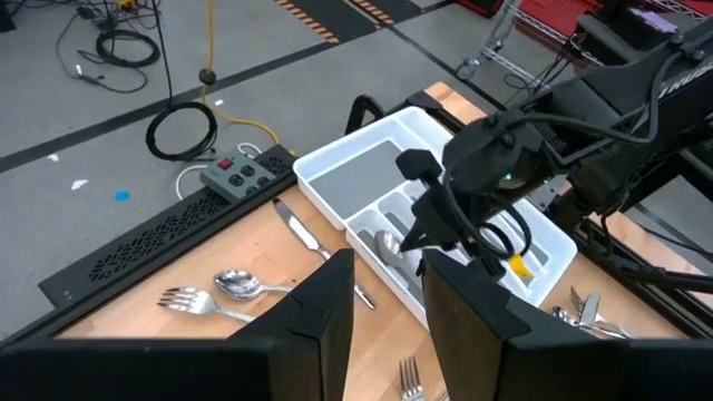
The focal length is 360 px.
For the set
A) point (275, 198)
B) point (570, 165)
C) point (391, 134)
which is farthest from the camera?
point (391, 134)

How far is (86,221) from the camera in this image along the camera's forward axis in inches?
51.29

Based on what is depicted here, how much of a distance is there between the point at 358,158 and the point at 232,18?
82.37 inches

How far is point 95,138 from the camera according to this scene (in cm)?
151.2

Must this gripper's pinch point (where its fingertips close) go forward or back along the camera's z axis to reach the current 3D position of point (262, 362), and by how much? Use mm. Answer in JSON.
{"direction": "back", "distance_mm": 75}

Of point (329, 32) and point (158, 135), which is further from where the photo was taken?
point (329, 32)

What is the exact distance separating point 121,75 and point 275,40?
2.906ft

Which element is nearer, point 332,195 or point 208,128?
point 332,195

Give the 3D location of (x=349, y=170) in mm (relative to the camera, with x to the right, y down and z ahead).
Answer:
(-18, -57, 619)

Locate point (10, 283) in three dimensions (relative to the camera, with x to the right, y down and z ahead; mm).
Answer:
(-1107, 251, 1134)

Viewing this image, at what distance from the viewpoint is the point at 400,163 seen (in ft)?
1.462

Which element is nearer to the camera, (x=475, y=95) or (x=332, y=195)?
(x=332, y=195)

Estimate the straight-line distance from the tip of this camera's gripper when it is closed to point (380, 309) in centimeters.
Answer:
40.5

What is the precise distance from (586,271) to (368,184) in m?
0.412

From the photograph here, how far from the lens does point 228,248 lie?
49.0 cm

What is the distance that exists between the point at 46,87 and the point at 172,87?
510 millimetres

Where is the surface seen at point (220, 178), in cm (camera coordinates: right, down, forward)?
(-31.9, -5.8, 82.4)

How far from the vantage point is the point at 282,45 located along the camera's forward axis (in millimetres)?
2212

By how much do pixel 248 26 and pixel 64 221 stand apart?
5.116ft

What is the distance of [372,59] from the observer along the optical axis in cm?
235.6

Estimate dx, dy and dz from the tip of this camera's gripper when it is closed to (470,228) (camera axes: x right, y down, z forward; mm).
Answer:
(94, 4, 228)

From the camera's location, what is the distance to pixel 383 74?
2285mm

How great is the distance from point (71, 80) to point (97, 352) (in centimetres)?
217.0

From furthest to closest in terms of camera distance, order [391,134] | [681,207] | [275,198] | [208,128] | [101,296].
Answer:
[681,207] → [208,128] → [391,134] → [275,198] → [101,296]

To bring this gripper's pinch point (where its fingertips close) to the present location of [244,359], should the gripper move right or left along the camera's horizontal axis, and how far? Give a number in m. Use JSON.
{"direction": "left", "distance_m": 0.021}

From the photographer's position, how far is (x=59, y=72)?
166.6 centimetres

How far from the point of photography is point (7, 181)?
1.318 metres
